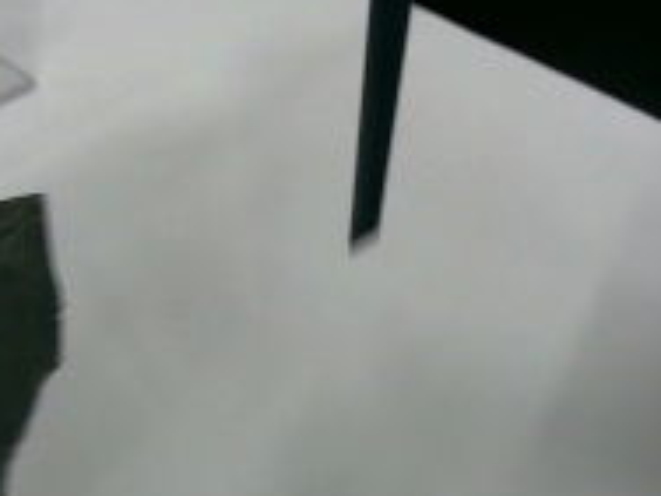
<question>Which is the more distant of the point at (26, 170) and the point at (314, 128)?</question>
<answer>the point at (314, 128)</answer>
<question>The point at (258, 353) vs the point at (560, 181): is the first one nearer the camera?</question>
<answer>yes</answer>
<question>Between the point at (117, 459) and the point at (627, 494), which is at greater depth?</question>
<answer>the point at (627, 494)</answer>
